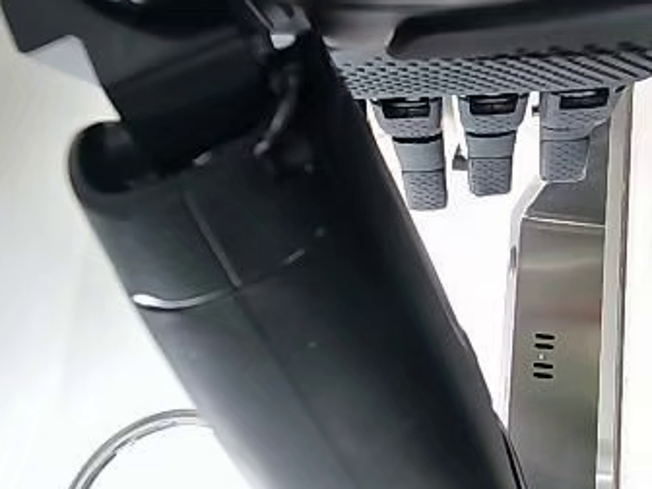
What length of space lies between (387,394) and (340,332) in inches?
0.45

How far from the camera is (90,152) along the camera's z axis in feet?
0.207

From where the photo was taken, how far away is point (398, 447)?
0.077 meters

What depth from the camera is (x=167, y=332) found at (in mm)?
71

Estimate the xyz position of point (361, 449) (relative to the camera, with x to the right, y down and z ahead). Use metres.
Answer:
(0.005, 0.027, 0.077)

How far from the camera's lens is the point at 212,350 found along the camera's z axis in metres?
0.071

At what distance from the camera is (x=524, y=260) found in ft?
1.913

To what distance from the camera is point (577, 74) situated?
8.1 cm

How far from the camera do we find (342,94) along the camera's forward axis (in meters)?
0.065

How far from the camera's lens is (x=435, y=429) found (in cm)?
7.8

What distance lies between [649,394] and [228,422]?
23.3cm

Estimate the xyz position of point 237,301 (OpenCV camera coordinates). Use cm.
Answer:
(-0.9, 0.6, 6.6)

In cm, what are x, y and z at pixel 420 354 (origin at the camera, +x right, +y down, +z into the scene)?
(1.2, 1.4, 7.4)

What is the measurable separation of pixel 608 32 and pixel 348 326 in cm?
4.4

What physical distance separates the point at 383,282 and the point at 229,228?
0.019m

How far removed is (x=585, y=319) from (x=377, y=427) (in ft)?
1.793

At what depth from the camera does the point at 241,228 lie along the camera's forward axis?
0.062 m

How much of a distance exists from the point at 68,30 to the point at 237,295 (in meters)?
0.030
